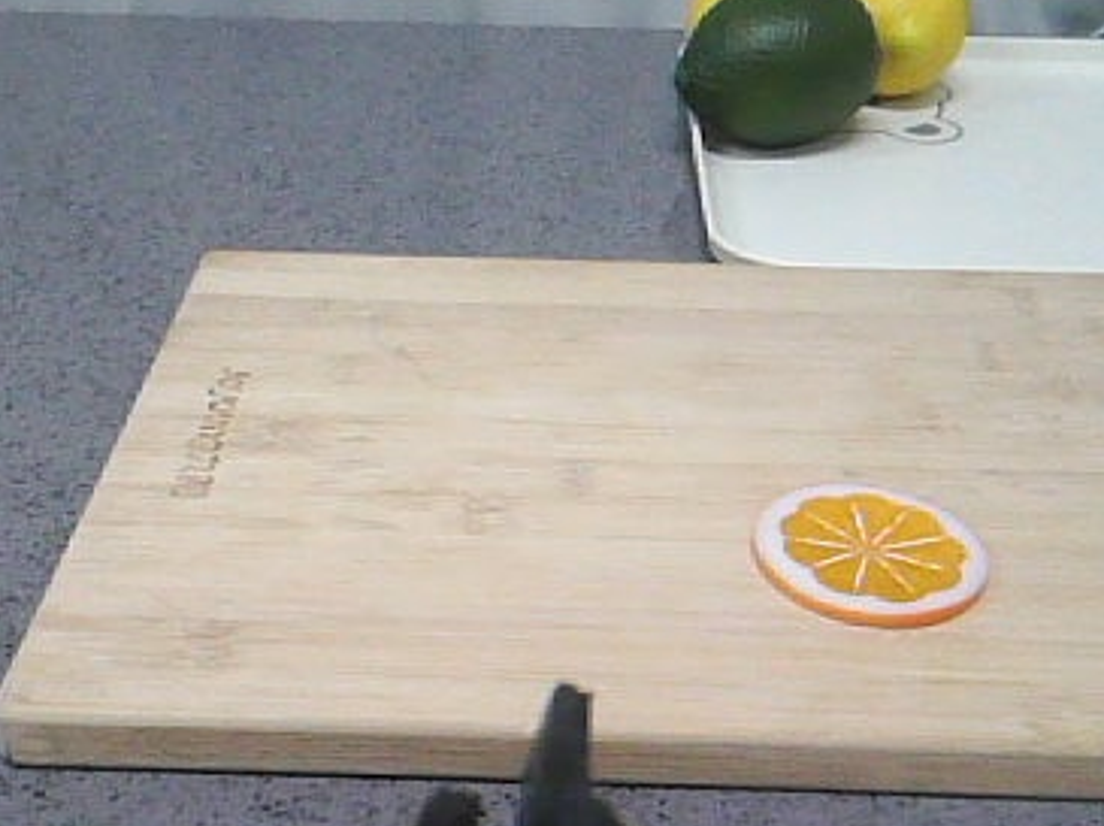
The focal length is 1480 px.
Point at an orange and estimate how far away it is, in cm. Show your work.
Position in the image: (863, 555)
Edges: (754, 533), (983, 578)
Size in pixels = √((983 − 754)² + (578 − 533)²) = 233 px
Actual size ≈ 5.7 cm
Depth = focal length × actual size ÷ size in pixels = 1480 × 5.7 ÷ 233 = 36.2 cm
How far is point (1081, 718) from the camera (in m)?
0.333
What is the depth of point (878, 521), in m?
0.386
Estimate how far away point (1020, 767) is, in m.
0.327
